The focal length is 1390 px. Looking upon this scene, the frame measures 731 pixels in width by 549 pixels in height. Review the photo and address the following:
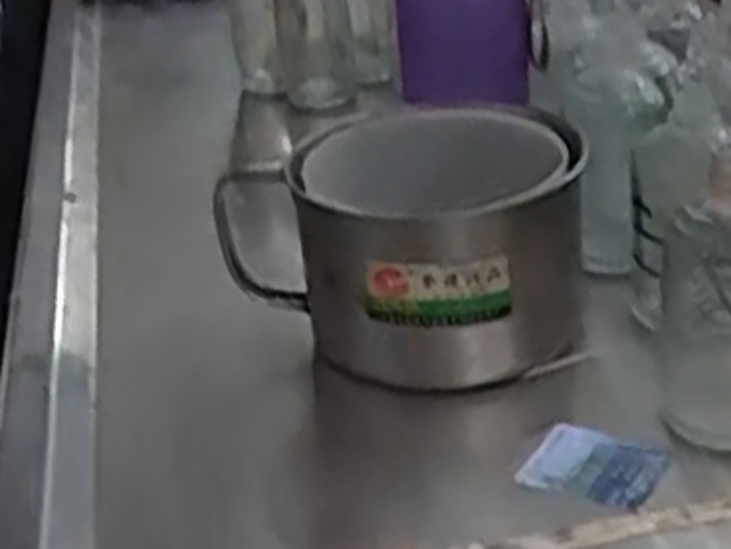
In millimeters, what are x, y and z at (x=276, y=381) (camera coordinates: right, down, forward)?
(-42, 51, 666)

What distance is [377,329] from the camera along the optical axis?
62.7cm

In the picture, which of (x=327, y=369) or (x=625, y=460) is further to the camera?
(x=327, y=369)

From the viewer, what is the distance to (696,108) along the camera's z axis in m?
0.626

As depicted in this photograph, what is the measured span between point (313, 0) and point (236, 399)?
1.353 feet

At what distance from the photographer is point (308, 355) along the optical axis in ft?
2.248

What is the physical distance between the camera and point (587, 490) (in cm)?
56.4

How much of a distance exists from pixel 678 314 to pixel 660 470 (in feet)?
0.227

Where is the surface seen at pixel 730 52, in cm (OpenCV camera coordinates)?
(18.7, -11.4, 70.4)

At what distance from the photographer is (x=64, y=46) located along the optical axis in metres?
1.187

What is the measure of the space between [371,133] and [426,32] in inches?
4.36

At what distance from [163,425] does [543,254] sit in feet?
0.655

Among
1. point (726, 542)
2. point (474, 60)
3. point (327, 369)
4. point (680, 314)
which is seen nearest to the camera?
point (726, 542)

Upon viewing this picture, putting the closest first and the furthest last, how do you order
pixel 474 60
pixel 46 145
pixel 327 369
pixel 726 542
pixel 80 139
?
pixel 726 542 → pixel 327 369 → pixel 474 60 → pixel 46 145 → pixel 80 139

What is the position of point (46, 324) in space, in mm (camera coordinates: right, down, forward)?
(-166, 26, 728)

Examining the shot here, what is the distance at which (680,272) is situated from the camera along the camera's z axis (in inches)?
22.88

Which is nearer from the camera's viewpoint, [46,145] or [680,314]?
[680,314]

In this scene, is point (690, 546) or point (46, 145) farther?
point (46, 145)

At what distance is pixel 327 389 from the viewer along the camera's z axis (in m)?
0.658

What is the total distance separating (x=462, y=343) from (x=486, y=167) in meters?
0.115

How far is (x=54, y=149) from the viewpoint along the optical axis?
890 millimetres

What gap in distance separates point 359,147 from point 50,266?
197mm

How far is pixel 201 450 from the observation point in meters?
0.672
